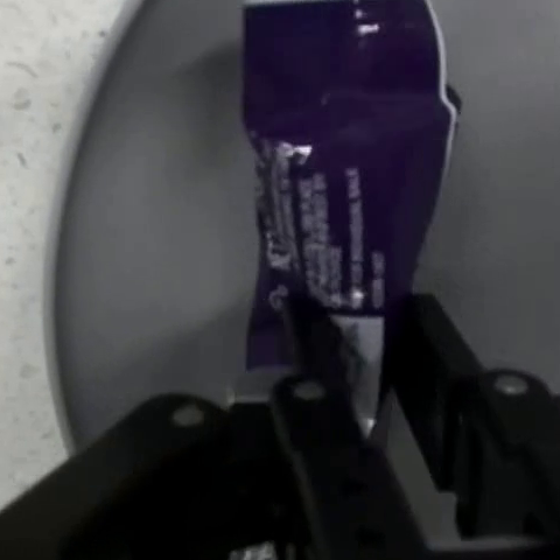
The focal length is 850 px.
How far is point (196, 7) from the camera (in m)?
0.162
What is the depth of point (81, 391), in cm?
19.4
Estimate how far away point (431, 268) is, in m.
0.186
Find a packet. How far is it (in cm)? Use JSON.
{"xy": [347, 120], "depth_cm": 13.5}
